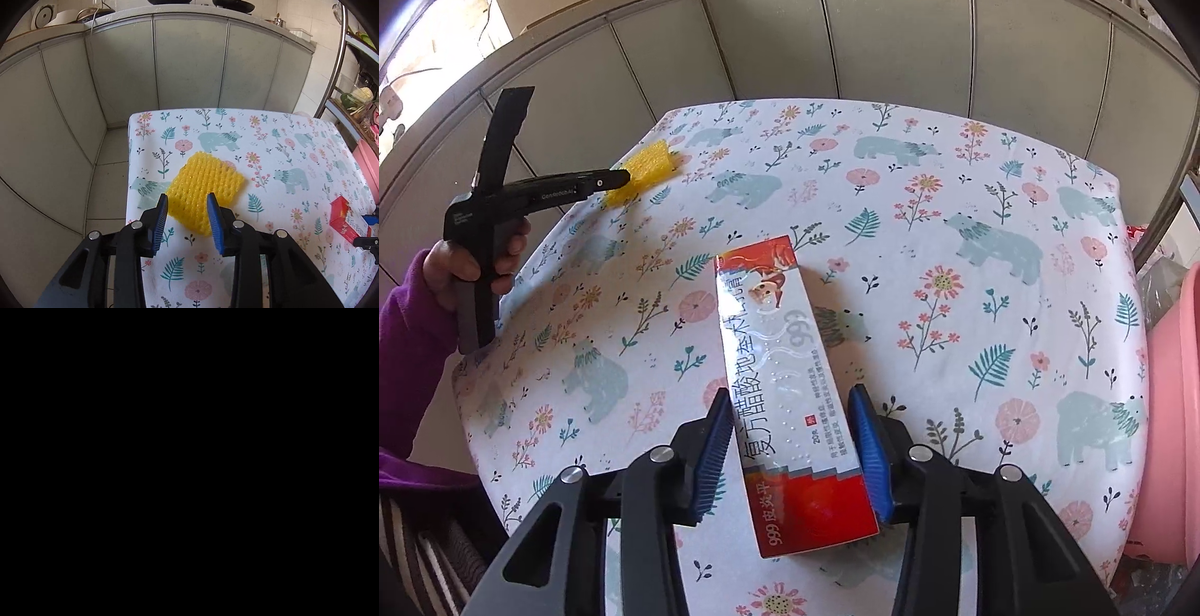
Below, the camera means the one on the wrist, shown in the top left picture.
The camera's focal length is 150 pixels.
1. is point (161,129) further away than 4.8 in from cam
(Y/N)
Y
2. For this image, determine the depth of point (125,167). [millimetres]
It's about 739 mm away.
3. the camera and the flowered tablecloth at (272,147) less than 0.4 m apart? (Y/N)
Y
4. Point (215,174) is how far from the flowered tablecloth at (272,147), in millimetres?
Approximately 115 mm.
